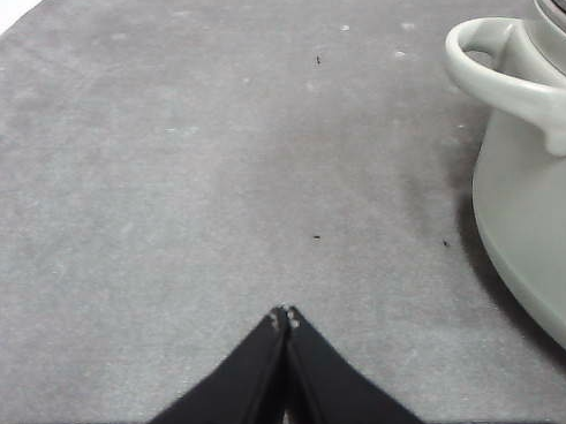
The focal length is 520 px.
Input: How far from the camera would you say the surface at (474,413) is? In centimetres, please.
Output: Around 21.8 centimetres.
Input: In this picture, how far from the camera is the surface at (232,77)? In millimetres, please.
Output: Estimated at 470 millimetres.
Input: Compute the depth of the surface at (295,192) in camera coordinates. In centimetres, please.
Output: The surface at (295,192) sits about 33.8 centimetres away.
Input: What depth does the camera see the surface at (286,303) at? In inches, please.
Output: The depth is 10.5 inches.
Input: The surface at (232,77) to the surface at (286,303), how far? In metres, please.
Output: Best guess: 0.267 metres.
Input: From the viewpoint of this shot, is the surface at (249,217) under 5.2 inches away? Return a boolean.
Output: False
